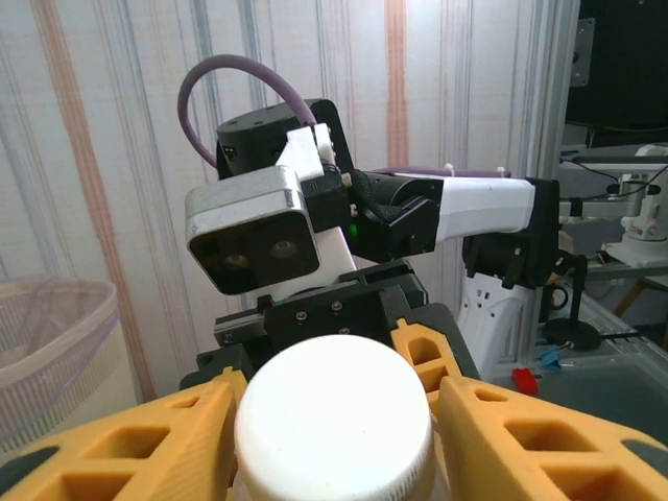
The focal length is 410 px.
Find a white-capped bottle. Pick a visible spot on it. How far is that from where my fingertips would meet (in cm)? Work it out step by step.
Where the fingertips would meet: pixel (333, 396), depth: about 9.4 cm
White-capped bottle: pixel (332, 427), depth: about 7.6 cm
Ahead = object depth - fingertip depth = 7.6 - 9.4 = -1.8 cm
Right of the fingertips: about 0.0 cm
Down from the fingertips: about -0.1 cm
Straight-line distance = sqrt(ahead^2 + right^2 + down^2) = sqrt((-1.8)^2 + 0.0^2 + (-0.1)^2) = 1.8 cm
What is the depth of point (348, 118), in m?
0.676
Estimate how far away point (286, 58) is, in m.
0.641
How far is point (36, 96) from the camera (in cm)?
63.9
